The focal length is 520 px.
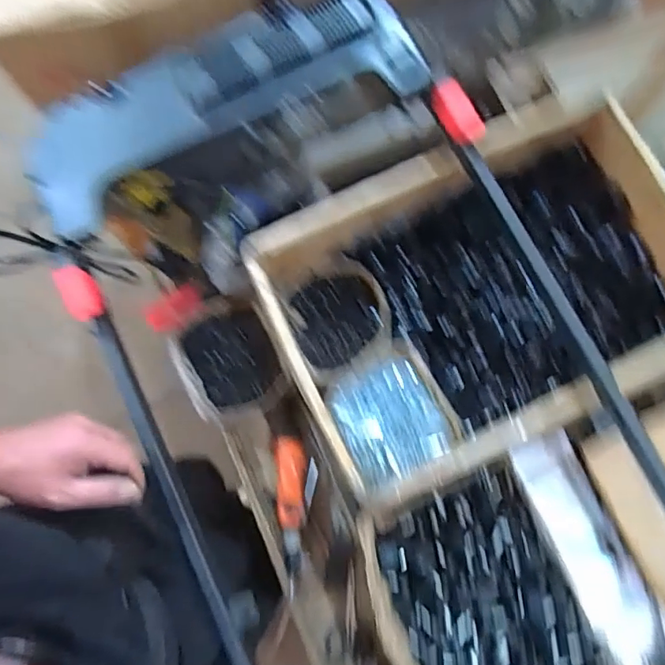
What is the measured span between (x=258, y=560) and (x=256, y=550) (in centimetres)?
2.8

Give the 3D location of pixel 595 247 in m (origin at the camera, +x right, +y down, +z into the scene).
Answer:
(0.368, -0.116, 0.713)

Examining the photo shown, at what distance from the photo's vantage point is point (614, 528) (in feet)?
2.113

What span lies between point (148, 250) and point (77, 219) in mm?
137

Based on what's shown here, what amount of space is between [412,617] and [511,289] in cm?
45.9

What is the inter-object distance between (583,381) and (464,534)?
0.849 feet

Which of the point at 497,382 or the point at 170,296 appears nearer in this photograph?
the point at 497,382

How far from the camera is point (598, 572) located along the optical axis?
63.7cm

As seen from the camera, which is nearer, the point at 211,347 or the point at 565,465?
the point at 565,465

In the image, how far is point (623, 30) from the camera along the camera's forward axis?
933mm

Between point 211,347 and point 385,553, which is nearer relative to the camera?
point 385,553

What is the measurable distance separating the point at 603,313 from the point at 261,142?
520mm

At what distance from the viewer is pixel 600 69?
1.013 metres

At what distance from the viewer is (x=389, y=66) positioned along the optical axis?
0.646 m

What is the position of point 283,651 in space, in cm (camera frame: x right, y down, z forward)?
(-6.7, 44.2, 69.1)

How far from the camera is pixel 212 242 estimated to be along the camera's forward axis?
767mm

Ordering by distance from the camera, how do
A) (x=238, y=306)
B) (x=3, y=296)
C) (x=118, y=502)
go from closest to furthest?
(x=118, y=502) < (x=238, y=306) < (x=3, y=296)

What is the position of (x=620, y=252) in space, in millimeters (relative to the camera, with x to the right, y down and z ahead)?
(402, -110, 710)

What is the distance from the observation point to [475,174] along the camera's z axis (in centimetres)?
61.8

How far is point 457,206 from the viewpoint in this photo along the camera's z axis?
713 mm

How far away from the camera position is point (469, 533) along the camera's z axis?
674mm

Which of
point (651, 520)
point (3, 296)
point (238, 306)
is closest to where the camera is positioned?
point (651, 520)

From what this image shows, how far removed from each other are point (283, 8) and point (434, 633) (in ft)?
2.622
